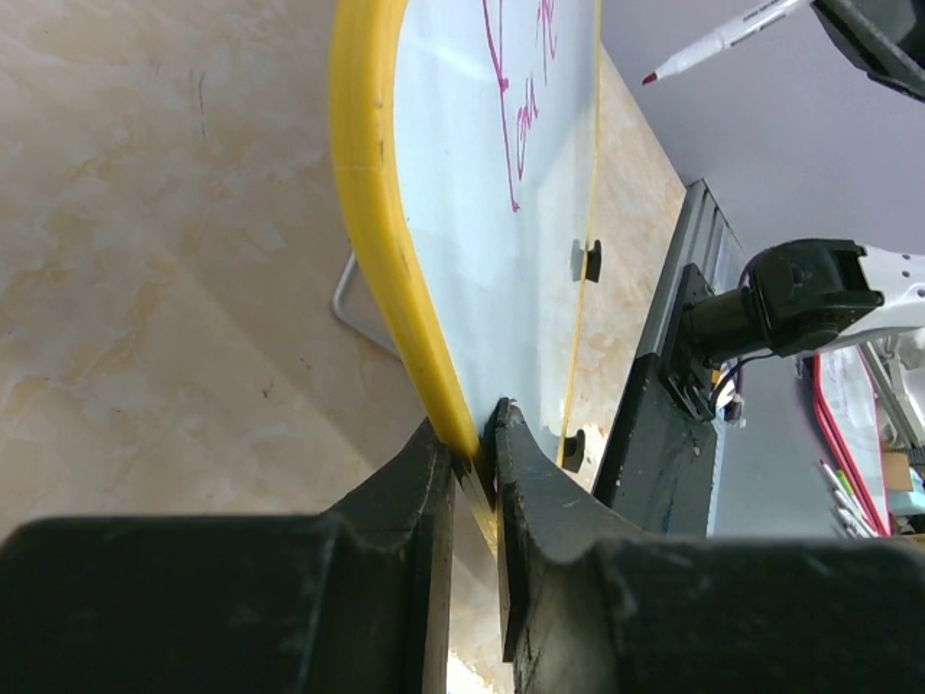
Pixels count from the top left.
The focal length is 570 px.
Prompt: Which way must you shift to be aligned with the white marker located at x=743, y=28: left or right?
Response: right

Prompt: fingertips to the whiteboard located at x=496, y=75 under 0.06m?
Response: No

